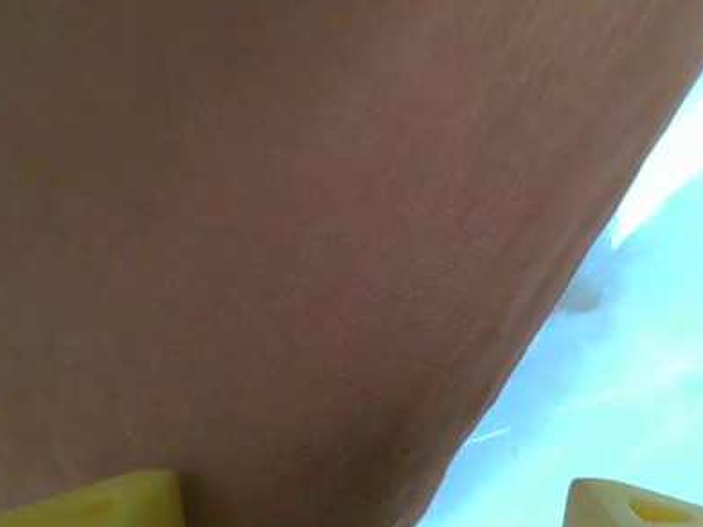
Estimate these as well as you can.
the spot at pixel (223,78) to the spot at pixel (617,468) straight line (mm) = 99
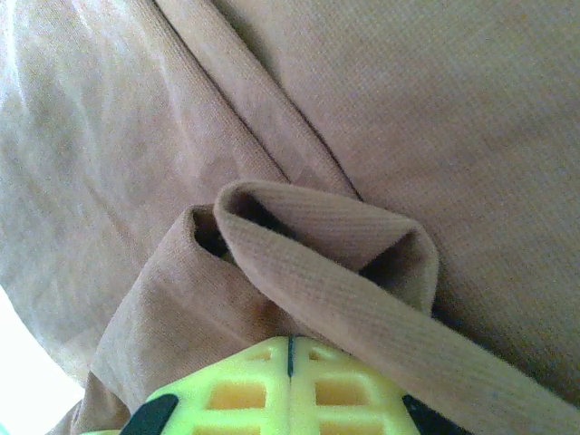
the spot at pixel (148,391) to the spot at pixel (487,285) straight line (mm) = 103
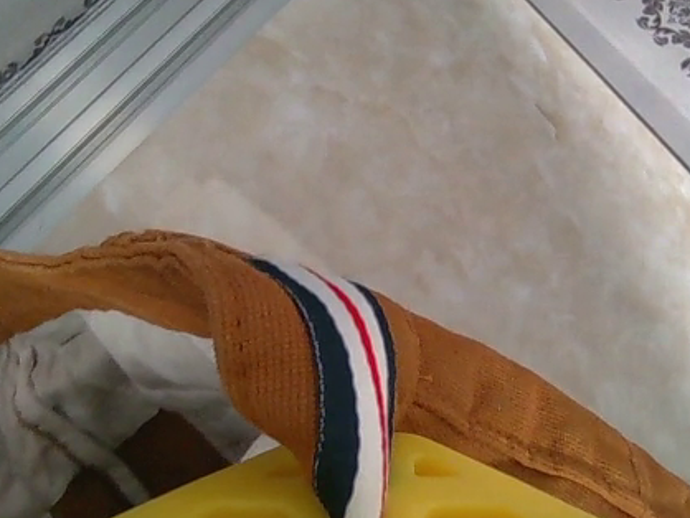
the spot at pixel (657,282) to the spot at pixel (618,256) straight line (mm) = 30
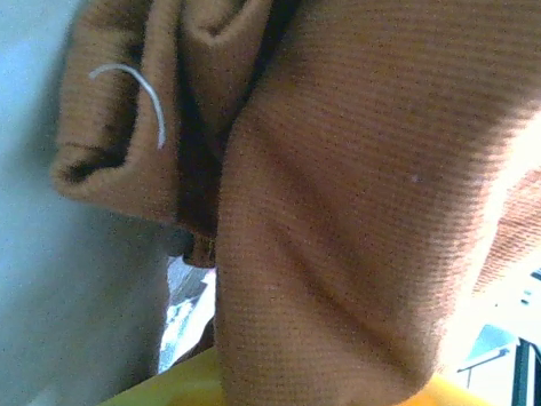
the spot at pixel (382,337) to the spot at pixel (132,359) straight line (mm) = 81
